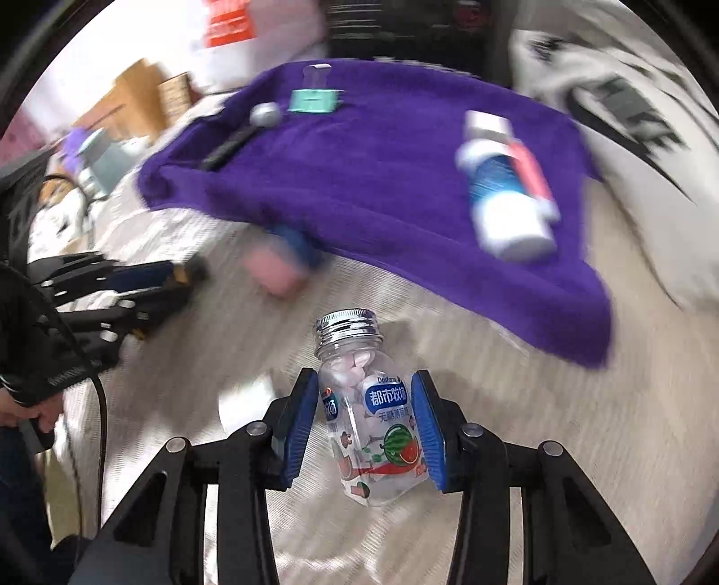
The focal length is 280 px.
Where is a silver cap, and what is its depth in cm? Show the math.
Position in the image: (345, 323)
Edges: (315, 336), (377, 321)
Span in the image = √((377 − 315)² + (336 − 321)²) = 64 px
Real span ≈ 2.8 cm
Distance from the camera = focal length × real span / span in the image = 280 × 2.8 / 64 = 12.2 cm
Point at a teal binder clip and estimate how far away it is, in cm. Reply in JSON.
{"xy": [315, 98], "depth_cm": 20.7}
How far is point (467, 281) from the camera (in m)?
0.12
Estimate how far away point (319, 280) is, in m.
0.15
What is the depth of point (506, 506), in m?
0.04
